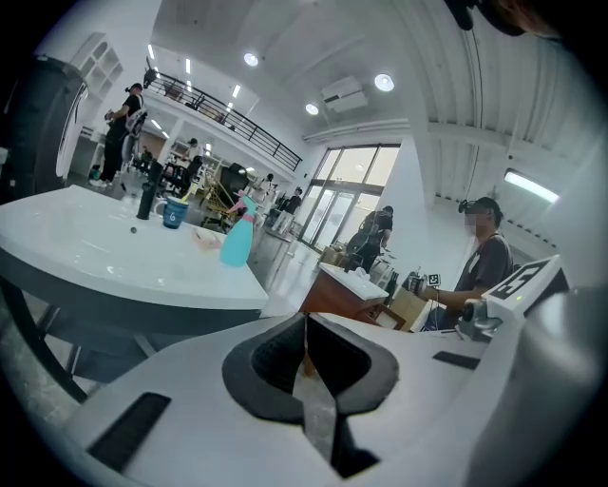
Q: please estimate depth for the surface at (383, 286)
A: 2690 millimeters
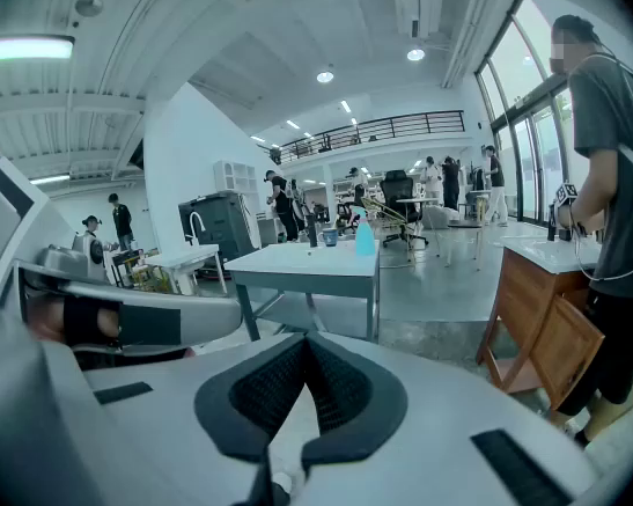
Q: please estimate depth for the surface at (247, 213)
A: 2137 millimeters
